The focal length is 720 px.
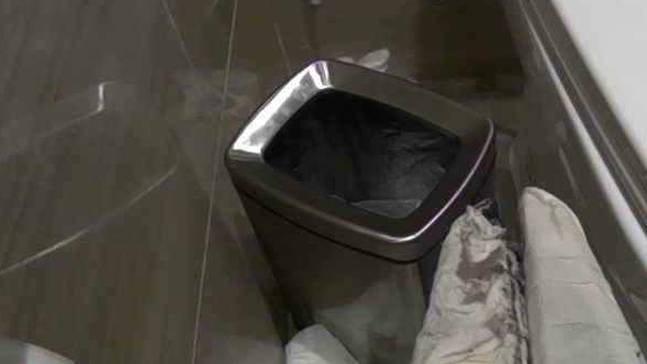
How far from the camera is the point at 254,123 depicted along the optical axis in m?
0.693

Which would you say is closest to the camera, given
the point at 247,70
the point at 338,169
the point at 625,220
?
the point at 625,220

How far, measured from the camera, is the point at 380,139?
2.438 ft

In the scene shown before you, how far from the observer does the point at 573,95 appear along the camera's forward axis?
18.67 inches

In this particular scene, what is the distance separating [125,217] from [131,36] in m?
0.133

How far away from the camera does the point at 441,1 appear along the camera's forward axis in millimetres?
1022

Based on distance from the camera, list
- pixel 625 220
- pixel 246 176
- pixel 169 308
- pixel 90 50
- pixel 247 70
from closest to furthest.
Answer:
pixel 625 220
pixel 90 50
pixel 169 308
pixel 246 176
pixel 247 70

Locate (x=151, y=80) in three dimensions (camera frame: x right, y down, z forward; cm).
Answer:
(-12.4, -7.2, 56.6)

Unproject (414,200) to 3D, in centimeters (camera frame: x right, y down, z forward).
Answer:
(9.9, 2.1, 78.2)

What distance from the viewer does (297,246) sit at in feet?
2.198

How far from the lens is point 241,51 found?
86.0cm

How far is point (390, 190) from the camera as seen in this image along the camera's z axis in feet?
2.559

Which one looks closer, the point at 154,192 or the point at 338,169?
the point at 154,192

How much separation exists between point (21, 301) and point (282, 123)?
370mm

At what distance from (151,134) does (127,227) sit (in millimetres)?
88

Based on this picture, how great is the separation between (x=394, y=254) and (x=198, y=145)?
0.203m

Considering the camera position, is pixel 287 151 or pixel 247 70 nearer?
pixel 287 151

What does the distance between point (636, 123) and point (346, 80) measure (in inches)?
14.07

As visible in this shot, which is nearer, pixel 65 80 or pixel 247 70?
pixel 65 80

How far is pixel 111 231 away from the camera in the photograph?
46.4 centimetres

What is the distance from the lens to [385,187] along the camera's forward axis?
78.1cm

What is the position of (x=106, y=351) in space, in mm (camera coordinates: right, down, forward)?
(-126, 100, 436)

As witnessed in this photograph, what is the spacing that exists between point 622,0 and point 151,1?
0.349 meters
